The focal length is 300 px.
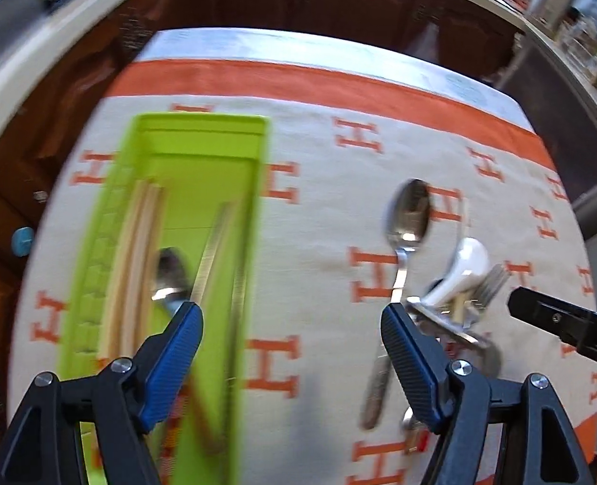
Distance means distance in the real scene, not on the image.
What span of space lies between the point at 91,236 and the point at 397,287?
0.227m

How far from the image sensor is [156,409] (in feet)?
0.218

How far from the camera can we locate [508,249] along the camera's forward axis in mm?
255

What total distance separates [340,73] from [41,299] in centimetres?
40.5

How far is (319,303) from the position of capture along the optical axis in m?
0.210

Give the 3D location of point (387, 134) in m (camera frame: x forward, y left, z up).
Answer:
(0.290, -0.096, 0.115)

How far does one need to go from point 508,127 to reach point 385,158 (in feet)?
0.900

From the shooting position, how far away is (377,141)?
0.928ft

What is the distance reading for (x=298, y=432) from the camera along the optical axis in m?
0.171

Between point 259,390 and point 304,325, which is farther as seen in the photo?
point 304,325

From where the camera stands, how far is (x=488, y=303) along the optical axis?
22.4cm

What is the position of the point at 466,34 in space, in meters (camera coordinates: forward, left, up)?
(0.675, -0.569, 0.680)

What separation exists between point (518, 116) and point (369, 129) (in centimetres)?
35.4

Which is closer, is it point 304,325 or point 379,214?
point 304,325

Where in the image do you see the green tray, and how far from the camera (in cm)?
[175,132], 22.2 cm

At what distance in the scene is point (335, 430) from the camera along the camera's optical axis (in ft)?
0.570

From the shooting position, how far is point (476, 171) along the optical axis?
29.1 cm

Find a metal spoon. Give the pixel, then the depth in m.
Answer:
[168, 276], 0.188 m

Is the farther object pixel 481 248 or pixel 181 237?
pixel 481 248
